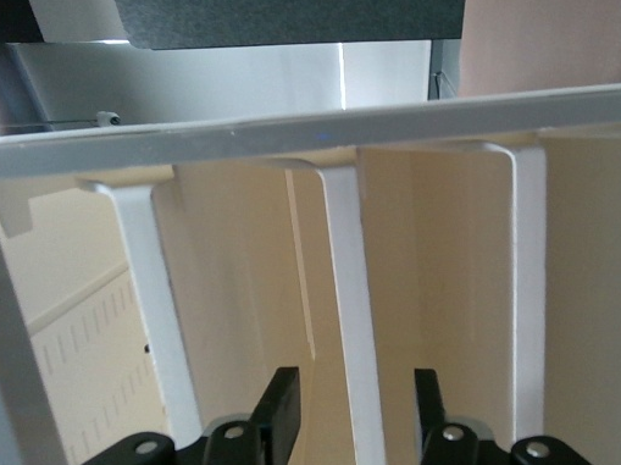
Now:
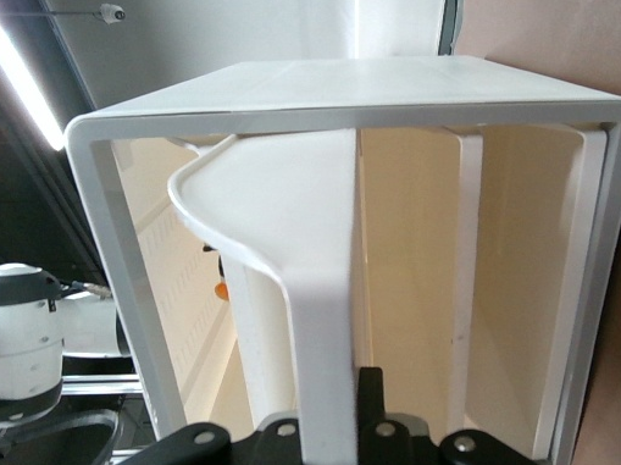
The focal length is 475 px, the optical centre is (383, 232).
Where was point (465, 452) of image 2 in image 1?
on the gripper
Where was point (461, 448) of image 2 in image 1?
on the gripper
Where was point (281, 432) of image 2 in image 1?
on the gripper
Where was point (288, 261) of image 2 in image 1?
moved
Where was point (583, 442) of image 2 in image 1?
out of view
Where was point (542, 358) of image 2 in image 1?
out of view
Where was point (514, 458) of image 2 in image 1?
on the gripper
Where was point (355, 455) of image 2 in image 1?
on the gripper
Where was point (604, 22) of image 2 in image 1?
out of view
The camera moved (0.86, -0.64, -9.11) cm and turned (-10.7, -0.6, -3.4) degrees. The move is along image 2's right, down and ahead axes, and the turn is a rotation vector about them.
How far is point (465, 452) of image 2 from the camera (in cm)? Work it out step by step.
Same point in image 1: it moves with the camera, so can't triangulate
Depth by eye ≈ 10.8 cm
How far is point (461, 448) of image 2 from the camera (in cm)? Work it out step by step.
Same point in image 1: it moves with the camera, so can't triangulate
Depth by eye ≈ 10.9 cm
